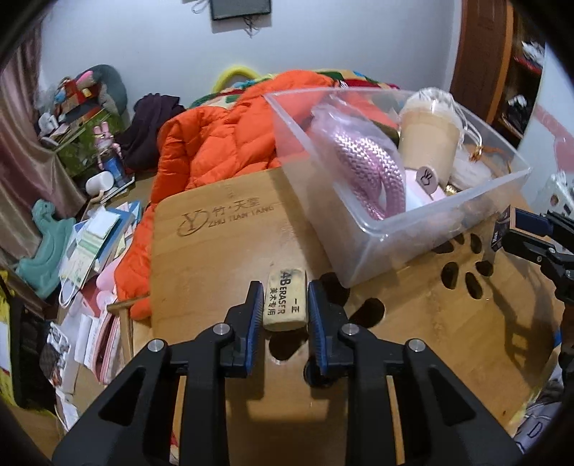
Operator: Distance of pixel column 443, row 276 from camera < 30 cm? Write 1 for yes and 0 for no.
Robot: 1
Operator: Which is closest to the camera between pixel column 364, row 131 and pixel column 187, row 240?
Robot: pixel column 364, row 131
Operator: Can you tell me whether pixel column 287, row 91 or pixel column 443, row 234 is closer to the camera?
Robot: pixel column 443, row 234
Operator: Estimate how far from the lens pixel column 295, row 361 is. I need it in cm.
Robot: about 11.5 cm
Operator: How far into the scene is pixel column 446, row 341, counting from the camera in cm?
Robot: about 11.0 cm
